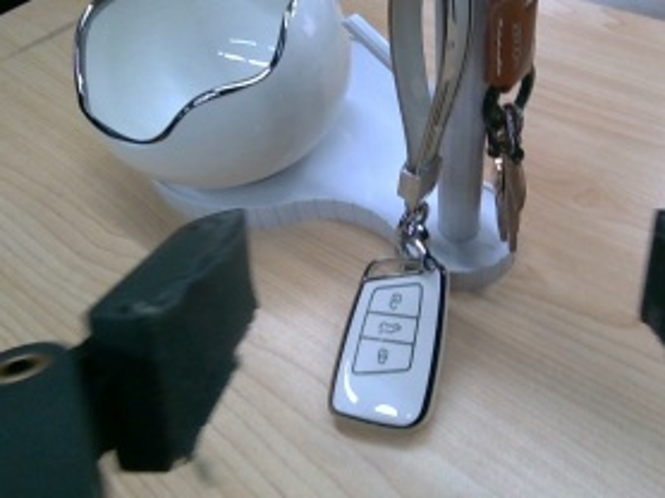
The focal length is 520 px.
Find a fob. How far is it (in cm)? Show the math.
Location: (391, 350)
Opposite edges: (344, 330), (438, 349)
Size in the image = sqrt((438 - 344)**2 + (349 - 330)**2) = 96 px
True size ~ 3.8 cm
Depth = focal length * true size / size in the image = 520 * 3.8 / 96 = 20.6 cm
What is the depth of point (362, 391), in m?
0.197
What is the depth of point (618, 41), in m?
0.361
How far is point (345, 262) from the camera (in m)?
0.258
